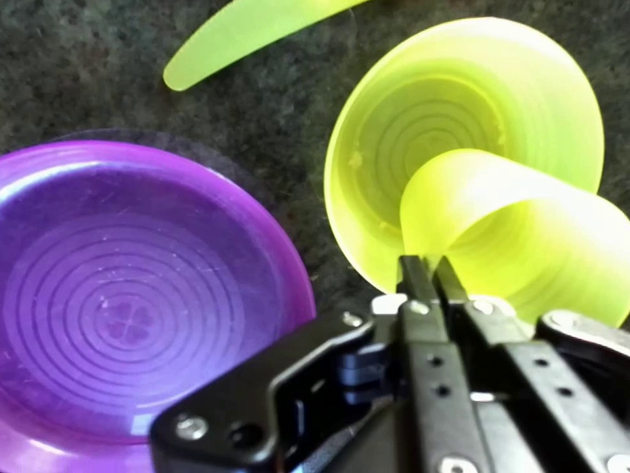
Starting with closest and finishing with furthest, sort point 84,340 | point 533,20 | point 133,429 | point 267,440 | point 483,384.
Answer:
1. point 267,440
2. point 483,384
3. point 533,20
4. point 84,340
5. point 133,429

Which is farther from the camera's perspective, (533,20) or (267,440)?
(533,20)

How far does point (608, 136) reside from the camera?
9.76 inches

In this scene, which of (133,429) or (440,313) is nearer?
(440,313)

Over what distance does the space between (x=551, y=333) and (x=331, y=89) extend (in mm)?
151

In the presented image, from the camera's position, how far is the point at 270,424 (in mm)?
88

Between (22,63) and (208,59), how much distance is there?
0.249 feet

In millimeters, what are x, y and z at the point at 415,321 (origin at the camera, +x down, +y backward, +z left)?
(21, -118, -25)

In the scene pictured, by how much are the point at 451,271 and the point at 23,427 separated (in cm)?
23.5

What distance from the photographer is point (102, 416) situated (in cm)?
26.1

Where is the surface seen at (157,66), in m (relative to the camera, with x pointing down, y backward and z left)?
(-0.074, -0.213, 0.068)

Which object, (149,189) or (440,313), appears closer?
(440,313)

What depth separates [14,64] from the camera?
20.6 centimetres

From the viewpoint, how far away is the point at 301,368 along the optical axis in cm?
10.1

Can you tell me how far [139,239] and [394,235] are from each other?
4.80 inches

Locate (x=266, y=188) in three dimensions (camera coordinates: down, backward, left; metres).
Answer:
(-0.023, -0.235, 0.024)

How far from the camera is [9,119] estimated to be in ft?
0.697

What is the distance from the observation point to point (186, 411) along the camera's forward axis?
90 mm

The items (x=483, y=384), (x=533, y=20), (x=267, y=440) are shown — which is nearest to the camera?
(x=267, y=440)

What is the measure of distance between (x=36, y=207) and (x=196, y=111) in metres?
0.084

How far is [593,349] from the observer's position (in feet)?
0.353

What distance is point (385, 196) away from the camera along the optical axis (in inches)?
9.00

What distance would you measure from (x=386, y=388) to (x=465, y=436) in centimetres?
5.3
